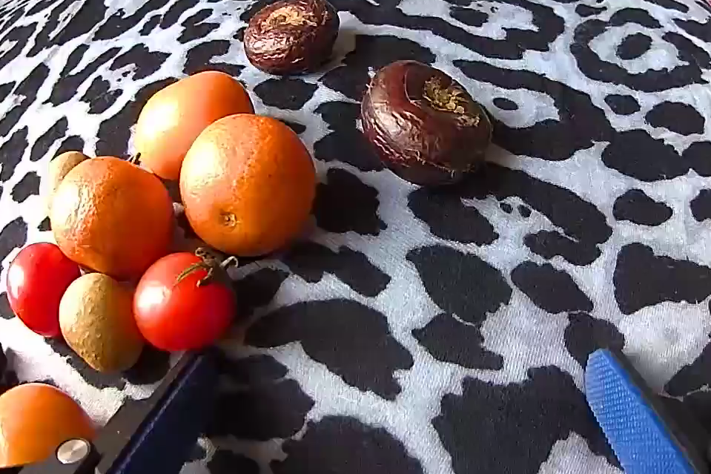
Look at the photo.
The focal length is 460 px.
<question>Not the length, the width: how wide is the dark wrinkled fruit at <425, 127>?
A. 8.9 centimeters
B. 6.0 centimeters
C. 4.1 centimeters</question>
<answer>C</answer>
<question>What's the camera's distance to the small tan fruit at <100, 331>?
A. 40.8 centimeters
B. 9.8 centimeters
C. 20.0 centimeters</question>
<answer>B</answer>
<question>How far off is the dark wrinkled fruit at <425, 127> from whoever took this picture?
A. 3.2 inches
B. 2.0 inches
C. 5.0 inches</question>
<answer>C</answer>
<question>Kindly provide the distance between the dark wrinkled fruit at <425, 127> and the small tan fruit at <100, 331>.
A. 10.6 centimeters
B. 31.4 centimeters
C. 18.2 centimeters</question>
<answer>A</answer>
